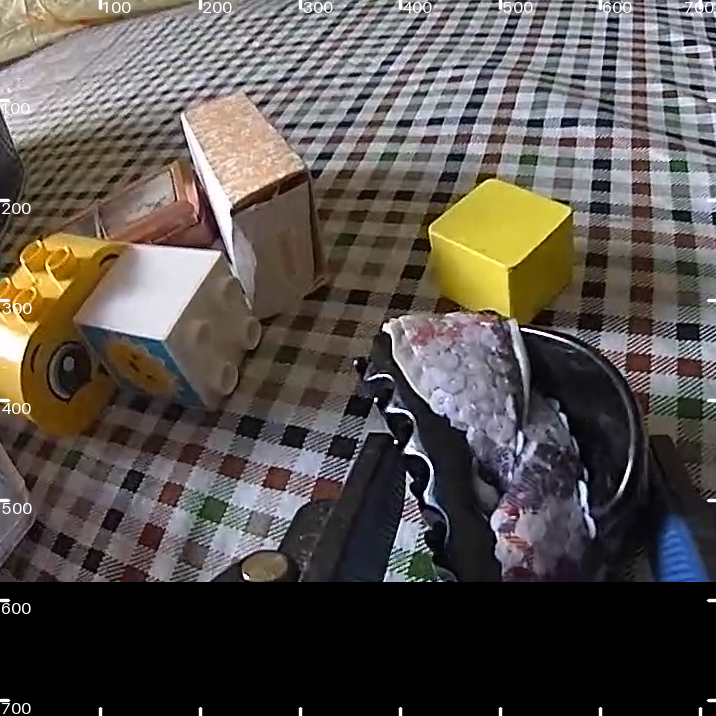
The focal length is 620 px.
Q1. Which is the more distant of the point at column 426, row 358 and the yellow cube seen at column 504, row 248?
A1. the yellow cube seen at column 504, row 248

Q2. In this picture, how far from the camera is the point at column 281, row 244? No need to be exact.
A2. 17 centimetres

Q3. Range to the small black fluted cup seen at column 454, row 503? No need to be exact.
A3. 10 centimetres

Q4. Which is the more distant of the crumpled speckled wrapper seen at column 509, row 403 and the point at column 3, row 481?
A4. the point at column 3, row 481

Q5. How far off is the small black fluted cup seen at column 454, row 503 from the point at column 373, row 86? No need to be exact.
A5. 23 centimetres

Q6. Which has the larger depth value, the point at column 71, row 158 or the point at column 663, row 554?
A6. the point at column 71, row 158

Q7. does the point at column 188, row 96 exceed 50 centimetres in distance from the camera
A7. no

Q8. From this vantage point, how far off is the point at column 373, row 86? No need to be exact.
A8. 28 centimetres

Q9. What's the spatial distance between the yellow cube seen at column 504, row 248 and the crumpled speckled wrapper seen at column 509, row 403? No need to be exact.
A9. 6 centimetres

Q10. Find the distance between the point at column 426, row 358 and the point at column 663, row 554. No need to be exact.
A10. 6 centimetres

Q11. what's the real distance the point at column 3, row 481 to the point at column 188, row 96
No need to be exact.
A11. 25 centimetres

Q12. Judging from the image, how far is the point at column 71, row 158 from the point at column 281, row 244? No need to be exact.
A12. 21 centimetres

